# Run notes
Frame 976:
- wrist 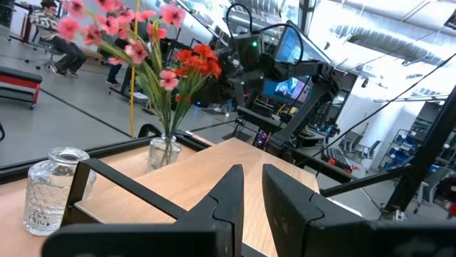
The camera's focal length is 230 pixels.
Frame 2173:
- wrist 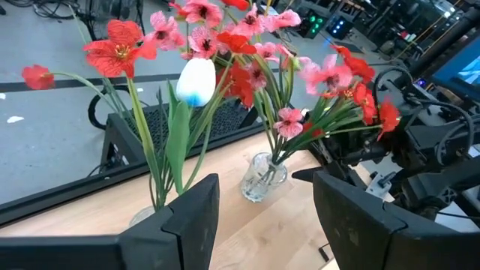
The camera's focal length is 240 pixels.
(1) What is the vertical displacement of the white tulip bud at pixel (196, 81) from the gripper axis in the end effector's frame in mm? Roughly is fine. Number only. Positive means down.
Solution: -28
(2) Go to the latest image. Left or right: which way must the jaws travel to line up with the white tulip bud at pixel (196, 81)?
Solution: left
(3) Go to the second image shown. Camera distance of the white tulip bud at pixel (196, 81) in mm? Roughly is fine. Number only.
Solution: 222
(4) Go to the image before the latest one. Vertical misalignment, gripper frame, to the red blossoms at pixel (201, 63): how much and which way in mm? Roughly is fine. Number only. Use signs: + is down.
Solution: -22
